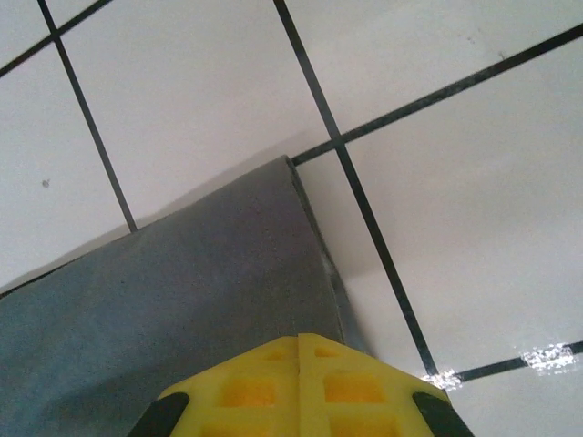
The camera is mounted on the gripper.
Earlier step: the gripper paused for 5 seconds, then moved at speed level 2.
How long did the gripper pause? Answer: 5 seconds
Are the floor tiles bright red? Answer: No, the floor tiles are white.
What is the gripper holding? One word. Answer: Nothing
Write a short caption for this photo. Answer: A yellow gripper points down at a flat grey sheet on a tiled floor.
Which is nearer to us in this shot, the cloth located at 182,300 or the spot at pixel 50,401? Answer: The cloth located at 182,300.
